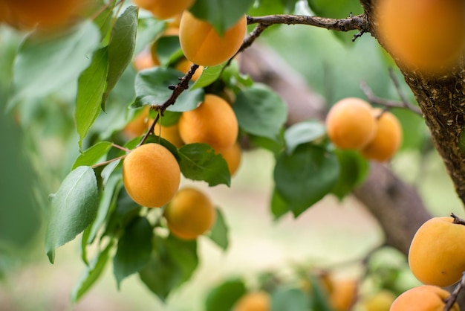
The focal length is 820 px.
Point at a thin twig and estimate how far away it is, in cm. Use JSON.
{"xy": [387, 102], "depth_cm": 81.4}
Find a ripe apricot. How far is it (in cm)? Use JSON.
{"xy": [209, 40], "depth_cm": 50.6}
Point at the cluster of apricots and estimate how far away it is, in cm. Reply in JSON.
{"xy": [364, 129], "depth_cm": 74.0}
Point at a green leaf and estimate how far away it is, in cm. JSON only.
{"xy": [121, 47], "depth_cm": 54.1}
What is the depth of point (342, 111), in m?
0.75
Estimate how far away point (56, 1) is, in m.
0.41
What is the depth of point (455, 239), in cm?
52.1
